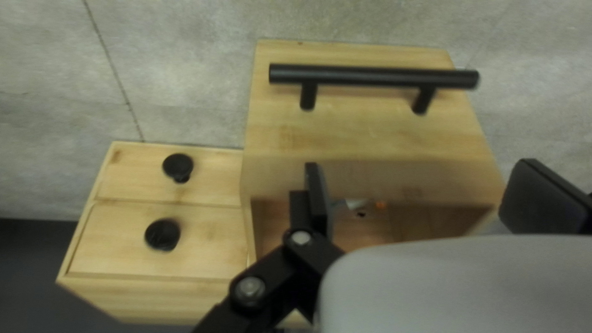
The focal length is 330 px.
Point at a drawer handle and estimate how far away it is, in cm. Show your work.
Pixel: (177, 164)
Edges: (163, 162), (190, 172)
Span in the image = √((190 − 163)² + (172 − 162)²) = 29 px
Actual span ≈ 3.1 cm
Distance = focal length × actual span / span in the image = 330 × 3.1 / 29 = 35.3 cm
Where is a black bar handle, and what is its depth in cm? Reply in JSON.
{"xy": [309, 75], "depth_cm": 21.2}
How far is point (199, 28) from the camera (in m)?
0.26
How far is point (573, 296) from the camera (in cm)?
6.8
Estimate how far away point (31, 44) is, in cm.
28.0
